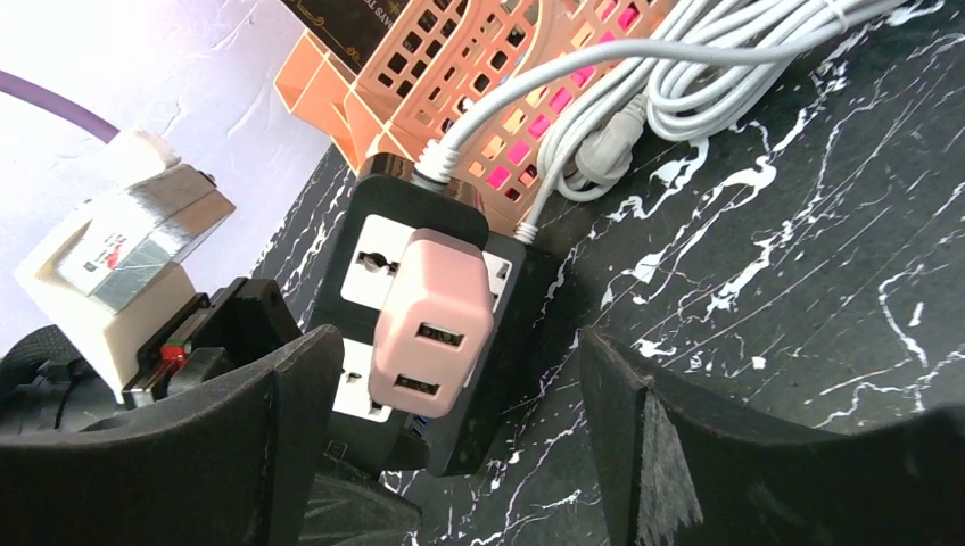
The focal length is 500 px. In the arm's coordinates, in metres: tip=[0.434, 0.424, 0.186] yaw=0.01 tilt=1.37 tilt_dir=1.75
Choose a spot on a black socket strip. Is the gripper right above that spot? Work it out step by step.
Black socket strip: pixel (465, 428)
Where the gripper would land: (457, 336)
Offset right in the image ≈ -0.112 m
Offset up in the image ≈ -0.002 m
Image right, in the arm's axes = (cos(yaw), sin(yaw)) = (cos(0.01), sin(0.01)) = (1.000, 0.010)
Image up, in the arm's axes = (-sin(yaw), cos(yaw)) = (-0.010, 1.000)
Move = offset right × image right + offset up × image up = -0.112 × (1.000, 0.010) + (-0.002) × (-0.010, 1.000) = (-0.112, -0.003) m
Target = tip + move = (0.434, 0.424) + (-0.112, -0.003) = (0.322, 0.421) m
Length of the move = √((-0.112)² + (-0.003)²) = 0.112 m
Lined up (within 0.02 m)? 0.112 ≥ 0.02, so no
